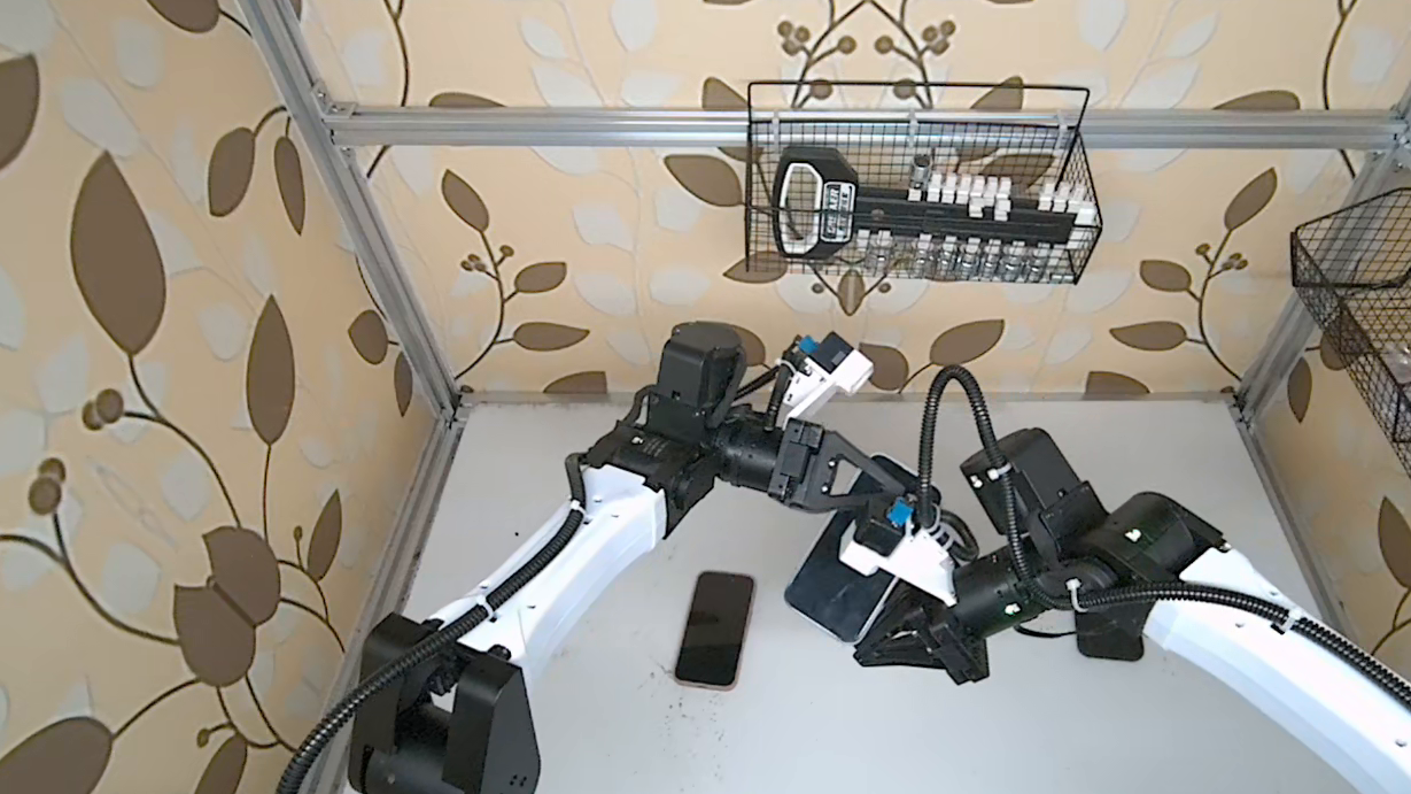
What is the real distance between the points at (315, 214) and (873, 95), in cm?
65.0
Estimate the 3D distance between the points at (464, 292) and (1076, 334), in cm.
83.6
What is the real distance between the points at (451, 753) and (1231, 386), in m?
1.18
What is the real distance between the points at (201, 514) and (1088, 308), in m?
1.04
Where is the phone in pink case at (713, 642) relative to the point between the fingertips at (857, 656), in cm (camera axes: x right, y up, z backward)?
-14.5, -4.0, -27.5
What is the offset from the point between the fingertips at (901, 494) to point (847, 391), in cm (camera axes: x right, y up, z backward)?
-4.3, 8.6, -1.6
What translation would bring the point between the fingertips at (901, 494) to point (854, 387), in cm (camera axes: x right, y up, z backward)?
-3.7, 8.9, -1.7
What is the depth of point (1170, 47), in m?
0.88
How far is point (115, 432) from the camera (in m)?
0.68
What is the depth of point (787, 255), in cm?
89.1
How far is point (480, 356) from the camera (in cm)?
121.8
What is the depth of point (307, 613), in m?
0.95
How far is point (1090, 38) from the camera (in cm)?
87.0
